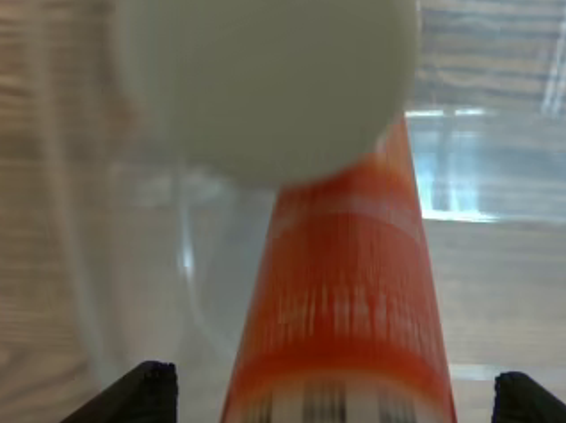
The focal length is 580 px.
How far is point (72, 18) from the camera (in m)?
0.17
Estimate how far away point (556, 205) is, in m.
0.19
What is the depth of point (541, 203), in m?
0.19
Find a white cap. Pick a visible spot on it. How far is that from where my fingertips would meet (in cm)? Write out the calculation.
Where the fingertips would meet: pixel (325, 394), depth ≈ 9.5 cm
White cap: pixel (267, 18), depth ≈ 5.0 cm
Ahead = object depth - fingertip depth = 5.0 - 9.5 = -4.5 cm
Right of the fingertips ≈ -0.5 cm
Down from the fingertips ≈ -4.8 cm
Total distance = sqrt(ahead^2 + right^2 + down^2) = sqrt((-4.5)^2 + (-0.5)^2 + (-4.8)^2) = 6.6 cm
